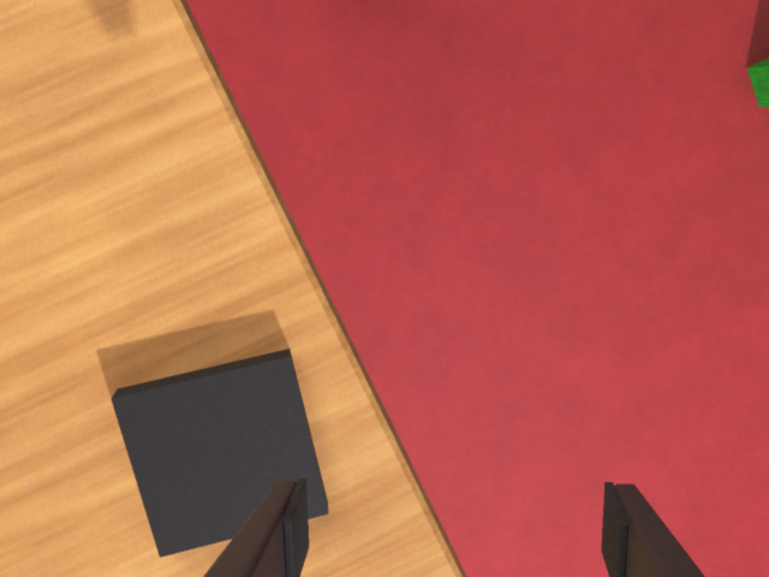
To get my fingers lined up with the tile at (216, 447), which way and how far do I move sideways? Answer in a sentence.
Taken left-right from the claw, the tile at (216, 447) is located 2.8 inches to the left.

what's the forward distance to the tile at (216, 447) from the fingertips along the gripper's axis
Answer in a sentence.
The forward distance from the fingertips along the approach axis to the tile at (216, 447) is 2.4 inches.

In the left-right direction, how far is the surface at (97, 382) from the fingers? Answer in a sentence.
The arm's lateral step to align the jaws with the surface at (97, 382) is 4.1 inches to the left.

From the wrist camera, does the surface at (23, 325) show up left or right of the gripper? Answer in a sentence.
Relative to the gripper, the surface at (23, 325) is on the left.

Looking at the gripper, is the surface at (260, 250) off to its left or its right? Answer in a sentence.
Relative to the end effector, the surface at (260, 250) falls on the left.

Tell me the along-axis distance from the gripper's tips to the surface at (23, 325). Answer in a sentence.
The gripper's remaining advance to be level with the surface at (23, 325) is 2.4 inches.

After going 6.3 inches forward, am I still short of the surface at (260, 250)? (yes/no)
No.

